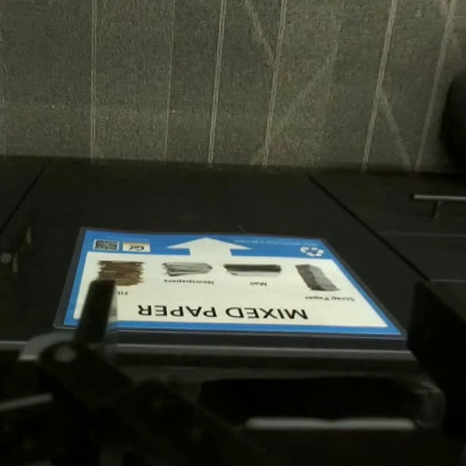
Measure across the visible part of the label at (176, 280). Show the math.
Real size ~ 28.1 cm
Opposite edges: (73, 277), (362, 287)
Apparent size = sqrt((362 - 73)**2 + (287 - 277)**2) = 289 px
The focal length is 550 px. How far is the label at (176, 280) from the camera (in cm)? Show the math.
Depth = focal length * real size / apparent size = 550 * 28.1 / 289 = 53.5 cm
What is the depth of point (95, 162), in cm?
104.2
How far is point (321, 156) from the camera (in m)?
1.094
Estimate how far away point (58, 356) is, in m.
0.113
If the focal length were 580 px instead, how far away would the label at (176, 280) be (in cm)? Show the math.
Depth = focal length * real size / apparent size = 580 * 28.1 / 289 = 56.4 cm
